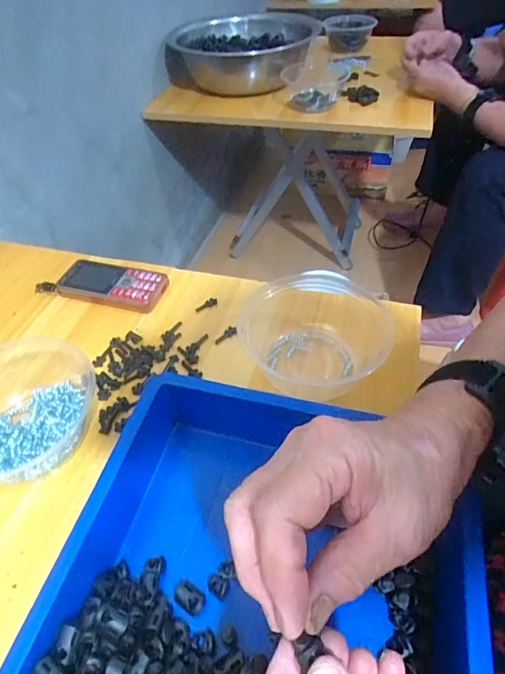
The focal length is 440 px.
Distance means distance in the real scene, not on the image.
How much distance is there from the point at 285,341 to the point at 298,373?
0.038 m

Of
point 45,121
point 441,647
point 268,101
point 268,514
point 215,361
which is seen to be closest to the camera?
point 268,514

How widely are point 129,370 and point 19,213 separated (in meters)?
0.409

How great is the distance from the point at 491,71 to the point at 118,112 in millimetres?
808

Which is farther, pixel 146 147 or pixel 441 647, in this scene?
pixel 146 147

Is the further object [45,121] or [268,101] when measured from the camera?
[268,101]

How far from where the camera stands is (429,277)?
101.6cm

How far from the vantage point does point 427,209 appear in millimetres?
1376

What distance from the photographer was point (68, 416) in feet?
1.264

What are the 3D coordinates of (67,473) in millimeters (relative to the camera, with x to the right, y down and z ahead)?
(-158, 116, 376)

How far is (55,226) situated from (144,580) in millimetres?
646

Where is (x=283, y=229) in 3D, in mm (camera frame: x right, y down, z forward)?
(106, -370, 1501)

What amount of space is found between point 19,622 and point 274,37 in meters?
1.303

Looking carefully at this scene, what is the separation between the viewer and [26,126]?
657 millimetres

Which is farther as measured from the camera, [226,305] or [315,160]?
[315,160]

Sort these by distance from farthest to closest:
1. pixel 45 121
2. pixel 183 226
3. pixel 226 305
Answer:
1. pixel 183 226
2. pixel 45 121
3. pixel 226 305

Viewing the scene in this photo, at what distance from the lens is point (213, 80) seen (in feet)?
3.248

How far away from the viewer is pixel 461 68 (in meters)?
0.985

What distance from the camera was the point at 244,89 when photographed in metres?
1.013

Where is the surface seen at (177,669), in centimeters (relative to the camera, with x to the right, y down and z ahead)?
(-4.2, 18.7, 25.5)

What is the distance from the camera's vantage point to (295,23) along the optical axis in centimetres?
105.3

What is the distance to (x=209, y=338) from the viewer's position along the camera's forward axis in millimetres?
475

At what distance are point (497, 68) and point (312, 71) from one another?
1.341 ft
